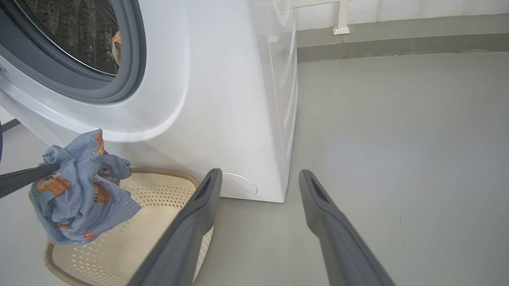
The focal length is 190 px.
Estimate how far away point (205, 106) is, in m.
0.265
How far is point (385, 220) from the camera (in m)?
0.380
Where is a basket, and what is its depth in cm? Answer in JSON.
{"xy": [158, 207], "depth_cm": 51.1}
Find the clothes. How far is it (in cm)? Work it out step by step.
Pixel: (79, 190)
Endpoints: (66, 146), (101, 234)
Apparent size = sqrt((101 - 66)^2 + (234 - 146)^2) = 95 px
Physical size ≈ 14.2 cm
Distance from the camera = focal length * physical size / apparent size = 190 * 14.2 / 95 = 28.4 cm
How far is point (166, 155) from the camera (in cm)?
38.2
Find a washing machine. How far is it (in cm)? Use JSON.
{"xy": [223, 99], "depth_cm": 25.1}
